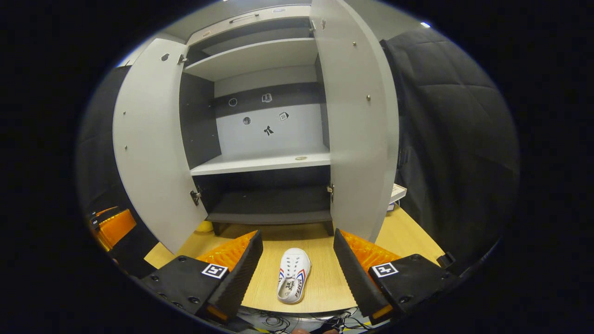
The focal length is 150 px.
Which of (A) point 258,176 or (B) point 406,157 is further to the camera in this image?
(B) point 406,157

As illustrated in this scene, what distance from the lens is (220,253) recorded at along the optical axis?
90mm

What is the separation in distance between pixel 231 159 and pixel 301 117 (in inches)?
14.27

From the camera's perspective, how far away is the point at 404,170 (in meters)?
0.865

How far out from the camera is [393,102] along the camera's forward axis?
100 mm

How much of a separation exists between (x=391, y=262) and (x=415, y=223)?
65.2 cm

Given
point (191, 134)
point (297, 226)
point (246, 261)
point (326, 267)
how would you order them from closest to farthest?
1. point (246, 261)
2. point (326, 267)
3. point (191, 134)
4. point (297, 226)

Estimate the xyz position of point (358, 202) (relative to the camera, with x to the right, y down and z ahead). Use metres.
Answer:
(0.090, 0.054, 0.199)

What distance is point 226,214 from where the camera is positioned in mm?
473

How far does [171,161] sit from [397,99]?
127.9 centimetres

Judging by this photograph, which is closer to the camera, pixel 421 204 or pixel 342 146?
pixel 342 146

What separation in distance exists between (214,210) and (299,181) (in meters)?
0.400

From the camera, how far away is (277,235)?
1.636 feet

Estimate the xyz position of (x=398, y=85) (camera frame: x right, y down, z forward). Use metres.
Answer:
(0.684, -0.653, 0.656)

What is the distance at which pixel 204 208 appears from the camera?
0.456 meters

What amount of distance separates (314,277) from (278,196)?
37.3 centimetres

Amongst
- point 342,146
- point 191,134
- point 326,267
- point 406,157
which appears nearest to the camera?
point 342,146

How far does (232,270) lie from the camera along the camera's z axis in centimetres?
6.9

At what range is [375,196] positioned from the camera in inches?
5.81

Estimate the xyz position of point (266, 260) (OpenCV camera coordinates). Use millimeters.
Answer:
(-97, 320, 375)

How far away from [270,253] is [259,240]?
35.8 centimetres

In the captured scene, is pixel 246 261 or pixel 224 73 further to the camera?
pixel 224 73

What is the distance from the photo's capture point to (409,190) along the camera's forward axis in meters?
0.818
